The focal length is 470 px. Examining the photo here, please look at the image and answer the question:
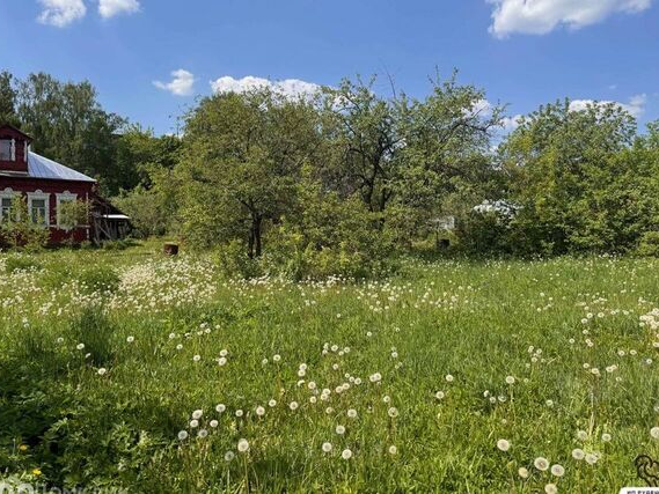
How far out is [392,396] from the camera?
391 centimetres

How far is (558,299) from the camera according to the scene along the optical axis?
7.80 metres

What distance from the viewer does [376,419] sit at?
3430mm

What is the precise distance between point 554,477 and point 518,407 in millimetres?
960

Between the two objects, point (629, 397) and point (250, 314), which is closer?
point (629, 397)

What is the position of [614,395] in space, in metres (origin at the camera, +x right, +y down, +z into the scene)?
(2.28, 1.19, 3.75)

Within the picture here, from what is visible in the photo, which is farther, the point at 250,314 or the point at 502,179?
the point at 502,179

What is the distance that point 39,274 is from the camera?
38.7ft

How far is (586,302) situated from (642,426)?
434 cm

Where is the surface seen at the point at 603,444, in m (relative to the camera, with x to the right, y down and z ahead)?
(1.80, 1.30, 3.07)

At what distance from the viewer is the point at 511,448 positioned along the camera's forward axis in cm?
307

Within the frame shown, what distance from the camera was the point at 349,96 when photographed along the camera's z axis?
61.2ft

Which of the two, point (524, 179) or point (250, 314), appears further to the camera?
point (524, 179)

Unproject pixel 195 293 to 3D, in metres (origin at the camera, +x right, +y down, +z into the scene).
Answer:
(-2.48, 0.86, 8.84)

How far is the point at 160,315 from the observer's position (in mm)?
6671

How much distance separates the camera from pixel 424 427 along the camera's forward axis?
3.41 meters

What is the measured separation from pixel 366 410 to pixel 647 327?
12.9ft

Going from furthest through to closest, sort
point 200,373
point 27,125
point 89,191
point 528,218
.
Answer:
point 27,125
point 89,191
point 528,218
point 200,373

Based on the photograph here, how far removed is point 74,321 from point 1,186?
27328 millimetres

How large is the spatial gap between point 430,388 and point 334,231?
814 cm

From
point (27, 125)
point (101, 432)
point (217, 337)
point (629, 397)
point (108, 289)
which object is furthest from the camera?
point (27, 125)

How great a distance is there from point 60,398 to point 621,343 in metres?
5.47

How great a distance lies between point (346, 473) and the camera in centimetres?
279
